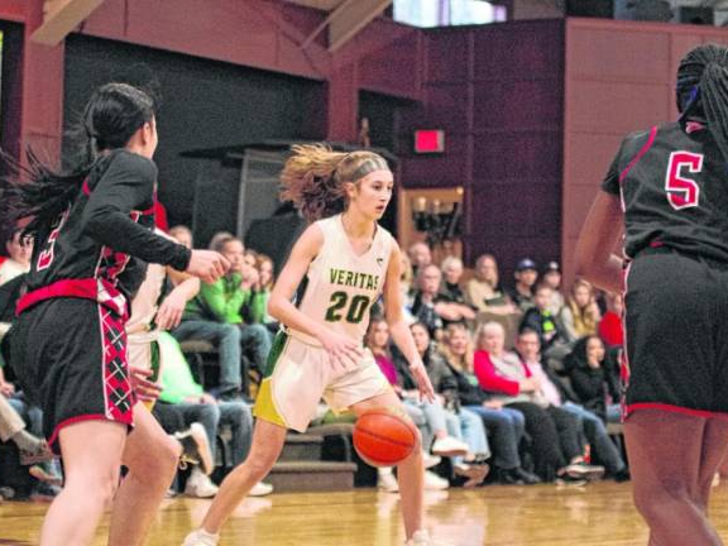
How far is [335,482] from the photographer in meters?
9.89

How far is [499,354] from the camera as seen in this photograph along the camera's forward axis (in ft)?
36.9

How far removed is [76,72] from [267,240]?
2.47 m

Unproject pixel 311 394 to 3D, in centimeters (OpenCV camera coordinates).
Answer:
(-21, 48, 553)

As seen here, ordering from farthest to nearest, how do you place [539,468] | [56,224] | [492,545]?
[539,468], [492,545], [56,224]

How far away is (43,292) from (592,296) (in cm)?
1043

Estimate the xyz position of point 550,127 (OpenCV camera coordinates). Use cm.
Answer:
(222, -174, 1665)

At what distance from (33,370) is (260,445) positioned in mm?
1860

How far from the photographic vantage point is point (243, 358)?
32.4ft

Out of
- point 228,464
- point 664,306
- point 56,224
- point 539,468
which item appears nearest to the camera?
point 664,306

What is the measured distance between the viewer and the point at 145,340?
227 inches

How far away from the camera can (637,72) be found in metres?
16.7

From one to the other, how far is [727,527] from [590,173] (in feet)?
31.3

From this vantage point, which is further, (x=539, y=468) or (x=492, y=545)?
(x=539, y=468)

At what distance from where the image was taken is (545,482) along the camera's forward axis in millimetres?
11155

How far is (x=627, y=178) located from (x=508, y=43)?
13741 mm

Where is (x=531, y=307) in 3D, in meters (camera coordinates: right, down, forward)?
(1.52, 0.31, 12.66)

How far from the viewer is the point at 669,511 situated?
3.10m

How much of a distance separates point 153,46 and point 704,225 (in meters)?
11.0

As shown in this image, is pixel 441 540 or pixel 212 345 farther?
pixel 212 345

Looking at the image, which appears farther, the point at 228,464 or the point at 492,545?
the point at 228,464

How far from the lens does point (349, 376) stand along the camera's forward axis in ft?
18.5

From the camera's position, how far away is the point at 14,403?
27.7 ft
